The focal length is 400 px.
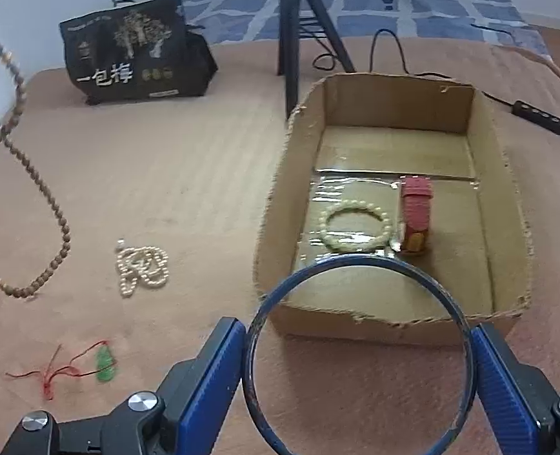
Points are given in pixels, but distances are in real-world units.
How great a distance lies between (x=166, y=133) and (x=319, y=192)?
230 millimetres

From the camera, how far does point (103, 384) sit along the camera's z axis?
0.275 metres

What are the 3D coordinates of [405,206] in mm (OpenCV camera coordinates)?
(86, -15, 262)

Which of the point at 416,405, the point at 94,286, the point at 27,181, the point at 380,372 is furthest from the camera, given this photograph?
the point at 27,181

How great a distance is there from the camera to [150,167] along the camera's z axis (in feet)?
1.426

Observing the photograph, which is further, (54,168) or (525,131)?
(54,168)

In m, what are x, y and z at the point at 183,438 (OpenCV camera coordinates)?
(-0.021, 0.041, 0.070)

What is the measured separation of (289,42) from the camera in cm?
40.4

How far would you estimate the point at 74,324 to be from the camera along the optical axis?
1.031 ft

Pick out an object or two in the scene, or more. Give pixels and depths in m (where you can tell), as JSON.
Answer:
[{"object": "cream bead bracelet", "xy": [355, 224]}, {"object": "tripod", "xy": [295, 28], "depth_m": 0.397}, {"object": "pearl string", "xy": [141, 268]}, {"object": "black printed bag", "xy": [133, 55], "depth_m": 0.497}, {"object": "red watch strap", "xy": [415, 210], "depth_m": 0.260}, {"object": "open cardboard box", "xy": [504, 184], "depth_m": 0.269}]

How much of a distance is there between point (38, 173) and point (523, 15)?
1793 mm

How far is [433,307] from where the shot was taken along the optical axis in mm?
264

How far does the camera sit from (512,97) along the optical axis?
0.426 metres

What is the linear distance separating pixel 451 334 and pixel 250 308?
14.9 cm

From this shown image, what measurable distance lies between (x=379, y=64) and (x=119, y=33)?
373mm

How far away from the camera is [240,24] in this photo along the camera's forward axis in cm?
70.2

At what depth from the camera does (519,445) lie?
6.2cm

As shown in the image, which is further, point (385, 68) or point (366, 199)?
point (385, 68)
